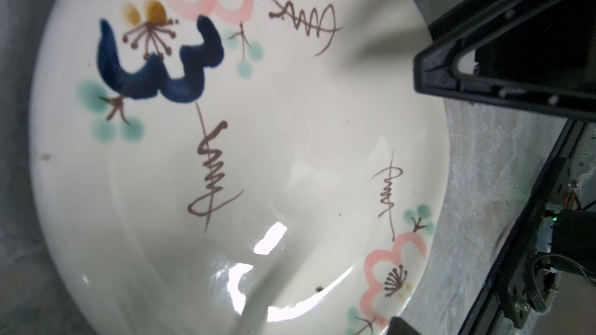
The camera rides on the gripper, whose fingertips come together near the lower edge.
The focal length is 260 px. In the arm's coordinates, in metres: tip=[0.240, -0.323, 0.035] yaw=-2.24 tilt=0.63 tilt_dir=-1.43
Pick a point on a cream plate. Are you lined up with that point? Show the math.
Cream plate: pixel (239, 142)
Going straight down, the gripper lands at: (244, 310)
Offset right in the image ~ 0.000 m
Offset up in the image ~ 0.066 m
Image right, in the arm's axes = (cos(yaw), sin(yaw)) = (cos(-2.24), sin(-2.24)) = (-0.620, -0.784)
Image up, in the arm's axes = (-sin(yaw), cos(yaw)) = (0.784, -0.620)
Move = offset right * image right + offset up * image up = 0.000 * (-0.620, -0.784) + 0.066 * (0.784, -0.620) = (0.052, -0.041) m
New position = tip + move = (0.240, -0.323) + (0.052, -0.041) = (0.292, -0.364) m
Distance to move = sqrt(0.052**2 + (-0.041)**2) = 0.066 m
Lined up (within 0.02 m)? 0.066 >= 0.02, so no
